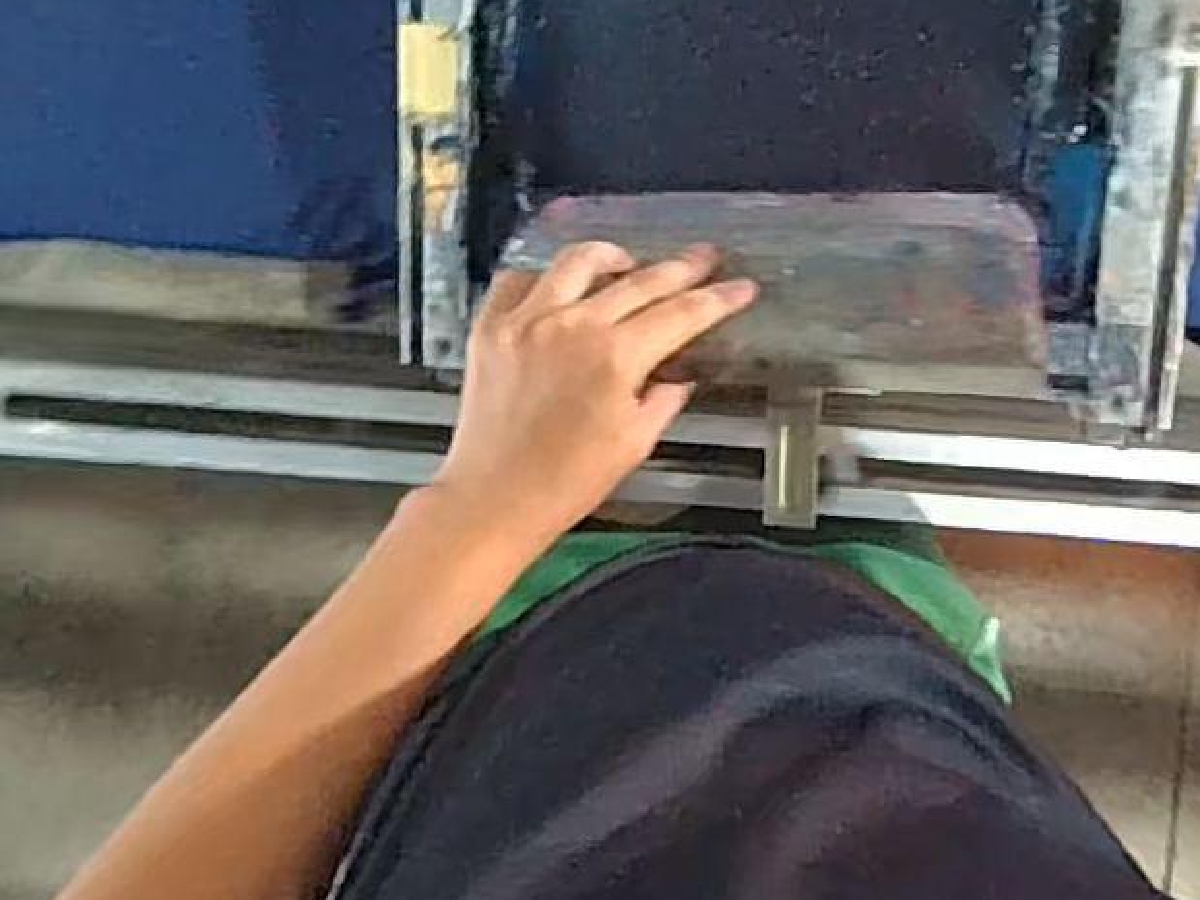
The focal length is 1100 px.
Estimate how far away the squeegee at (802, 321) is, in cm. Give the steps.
Endpoints: (500, 263), (1040, 263)
True size ~ 26.0 cm
Size in the image = 1040 - 500 = 540 px
Depth = focal length * true size / size in the image = 1100 * 26.0 / 540 = 53.0 cm
